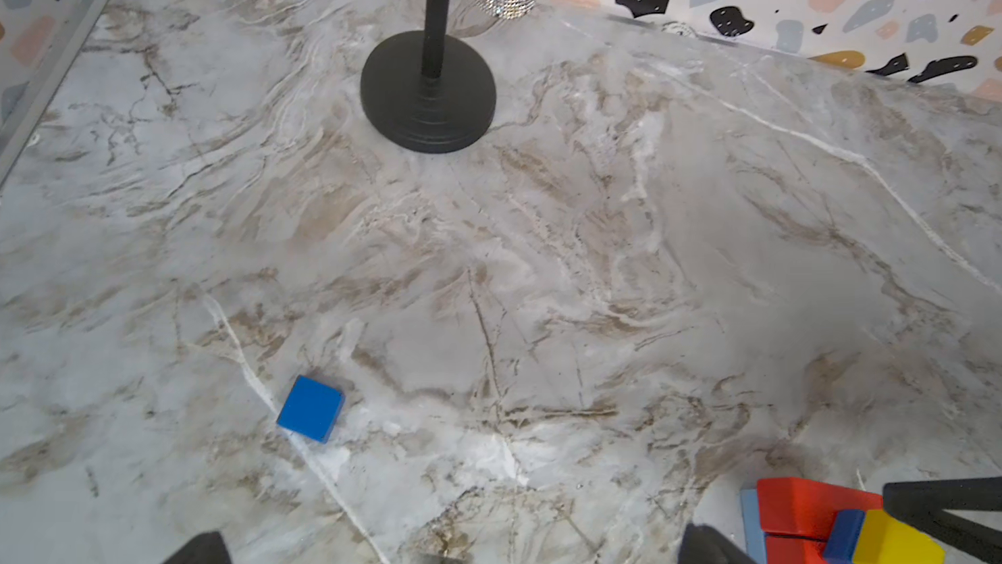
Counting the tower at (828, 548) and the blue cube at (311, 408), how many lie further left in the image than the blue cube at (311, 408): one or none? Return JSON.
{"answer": "none"}

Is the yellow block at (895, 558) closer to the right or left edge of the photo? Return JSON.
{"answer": "right"}

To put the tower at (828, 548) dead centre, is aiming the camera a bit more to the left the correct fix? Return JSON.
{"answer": "no"}

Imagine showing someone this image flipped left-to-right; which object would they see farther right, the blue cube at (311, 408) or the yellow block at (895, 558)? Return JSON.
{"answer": "the blue cube"}

